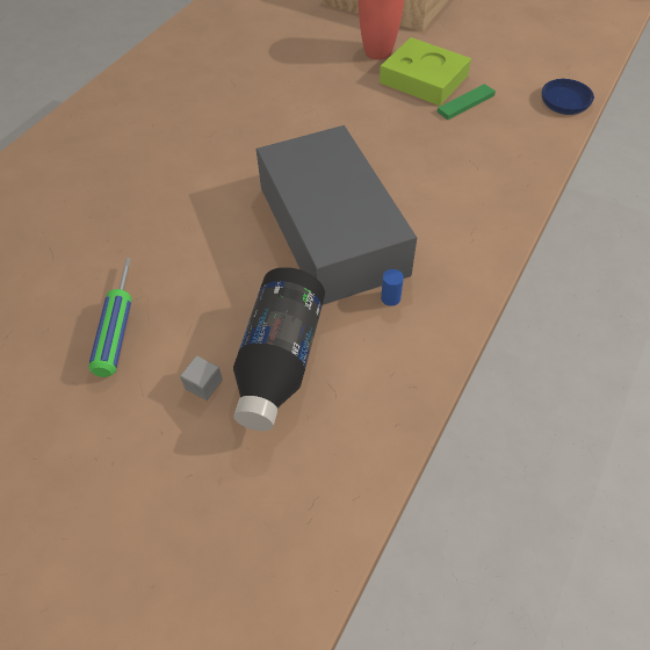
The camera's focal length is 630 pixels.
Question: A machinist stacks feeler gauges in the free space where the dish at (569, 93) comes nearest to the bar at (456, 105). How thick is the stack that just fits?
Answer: roughly 51mm

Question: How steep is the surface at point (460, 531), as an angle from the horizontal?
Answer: roughly 0°

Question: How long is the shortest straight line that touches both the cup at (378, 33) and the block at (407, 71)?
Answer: roughly 12mm

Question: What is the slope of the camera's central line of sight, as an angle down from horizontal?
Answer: roughly 55°

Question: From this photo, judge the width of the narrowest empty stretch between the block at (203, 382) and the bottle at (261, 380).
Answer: roughly 14mm

